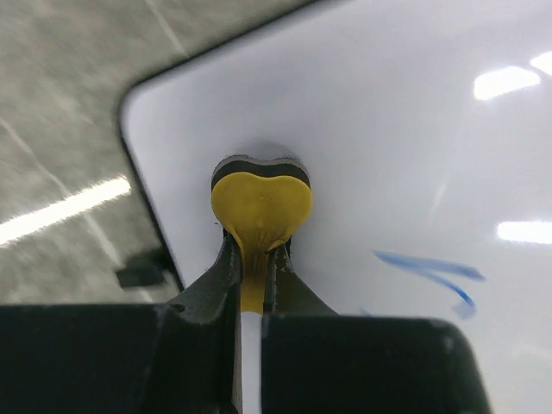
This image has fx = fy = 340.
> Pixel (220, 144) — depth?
approx. 20.8 centimetres
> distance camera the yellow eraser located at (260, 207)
approx. 12.0 centimetres
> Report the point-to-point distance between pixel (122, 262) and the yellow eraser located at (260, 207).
approx. 12.0 centimetres
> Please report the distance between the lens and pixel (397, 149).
approx. 24.6 centimetres
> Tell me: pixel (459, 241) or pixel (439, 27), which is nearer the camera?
pixel (439, 27)
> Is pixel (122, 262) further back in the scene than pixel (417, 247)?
no
